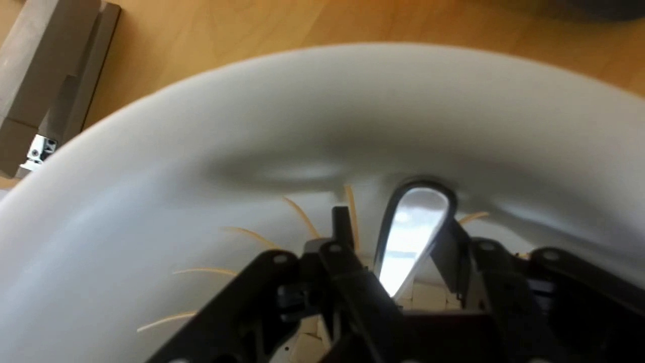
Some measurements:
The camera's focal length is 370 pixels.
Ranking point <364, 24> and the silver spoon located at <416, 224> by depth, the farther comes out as point <364, 24>.
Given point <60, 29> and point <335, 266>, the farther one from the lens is point <60, 29>.
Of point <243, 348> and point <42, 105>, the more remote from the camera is point <42, 105>.
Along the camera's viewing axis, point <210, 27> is 26.5 centimetres out.
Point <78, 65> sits 25.2 centimetres from the camera.
